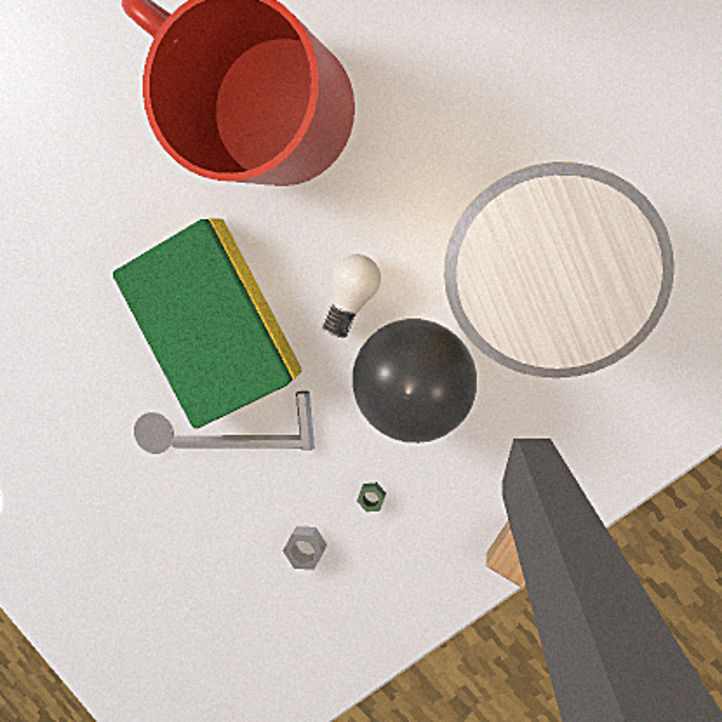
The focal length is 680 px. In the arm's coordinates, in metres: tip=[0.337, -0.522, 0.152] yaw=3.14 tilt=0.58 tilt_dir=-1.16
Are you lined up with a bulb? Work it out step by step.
Bulb: pixel (350, 291)
Going straight down, the gripper lands at: (396, 301)
Gap right in the image: about -0.018 m
Gap up in the image: about 0.008 m
Image right, in the arm's axes = (cos(yaw), sin(yaw)) = (cos(3.14), sin(3.14)) = (-1.000, 0.002)
Image up, in the arm's axes = (-sin(yaw), cos(yaw)) = (-0.002, -1.000)
Move = gap right * image right + gap up * image up = -0.018 * (-1.000, 0.002) + 0.008 * (-0.002, -1.000) = (0.018, -0.008) m
Target = tip + move = (0.337, -0.522) + (0.018, -0.008) = (0.355, -0.530) m
Distance to move = sqrt(0.018^2 + (-0.008)^2) = 0.01970 m
Lined up (within 0.02 m)? 0.01970 < 0.02, so yes
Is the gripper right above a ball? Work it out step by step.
Ball: pixel (414, 380)
Going straight down, the gripper lands at: (396, 301)
Gap right in the image: about 0.015 m
Gap up in the image: about -0.025 m
Image right, in the arm's axes = (cos(yaw), sin(yaw)) = (cos(3.14), sin(3.14)) = (-1.000, 0.002)
Image up, in the arm's axes = (-sin(yaw), cos(yaw)) = (-0.002, -1.000)
Move = gap right * image right + gap up * image up = 0.015 * (-1.000, 0.002) + (-0.025) * (-0.002, -1.000) = (-0.015, 0.025) m
Target = tip + move = (0.337, -0.522) + (-0.015, 0.025) = (0.322, -0.497) m
Distance to move = sqrt((-0.015)^2 + 0.025^2) = 0.029 m
Lined up (within 0.02 m)? 0.029 >= 0.02, so no
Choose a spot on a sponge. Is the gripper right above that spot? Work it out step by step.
Sponge: pixel (207, 322)
Going straight down, the gripper lands at: (396, 301)
Gap right in the image: about -0.090 m
Gap up in the image: about -0.008 m
Image right, in the arm's axes = (cos(yaw), sin(yaw)) = (cos(3.14), sin(3.14)) = (-1.000, 0.002)
Image up, in the arm's axes = (-sin(yaw), cos(yaw)) = (-0.002, -1.000)
Move = gap right * image right + gap up * image up = -0.090 * (-1.000, 0.002) + (-0.008) * (-0.002, -1.000) = (0.090, 0.008) m
Target = tip + move = (0.337, -0.522) + (0.090, 0.008) = (0.427, -0.514) m
Distance to move = sqrt(0.090^2 + 0.008^2) = 0.090 m
Lined up (within 0.02 m)? 0.090 >= 0.02, so no
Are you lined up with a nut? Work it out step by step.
Nut: pixel (366, 501)
Going straight down, the gripper lands at: (396, 301)
Gap right in the image: about -0.016 m
Gap up in the image: about -0.105 m
Image right, in the arm's axes = (cos(yaw), sin(yaw)) = (cos(3.14), sin(3.14)) = (-1.000, 0.002)
Image up, in the arm's axes = (-sin(yaw), cos(yaw)) = (-0.002, -1.000)
Move = gap right * image right + gap up * image up = -0.016 * (-1.000, 0.002) + (-0.105) * (-0.002, -1.000) = (0.016, 0.105) m
Target = tip + move = (0.337, -0.522) + (0.016, 0.105) = (0.353, -0.417) m
Distance to move = sqrt(0.016^2 + 0.105^2) = 0.106 m
Lined up (within 0.02 m)? 0.106 >= 0.02, so no
